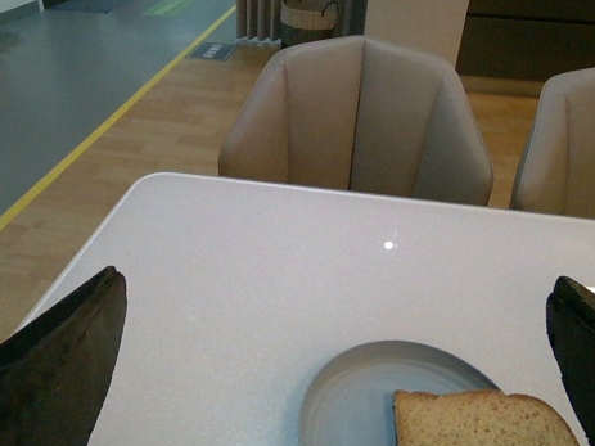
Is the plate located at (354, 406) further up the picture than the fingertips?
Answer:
no
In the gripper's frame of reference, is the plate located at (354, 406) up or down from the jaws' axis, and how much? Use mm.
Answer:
down 347
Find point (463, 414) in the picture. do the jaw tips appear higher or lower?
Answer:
higher
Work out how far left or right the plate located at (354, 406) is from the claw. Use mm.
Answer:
right 53
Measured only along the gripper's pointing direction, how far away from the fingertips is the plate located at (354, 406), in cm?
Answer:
22.7
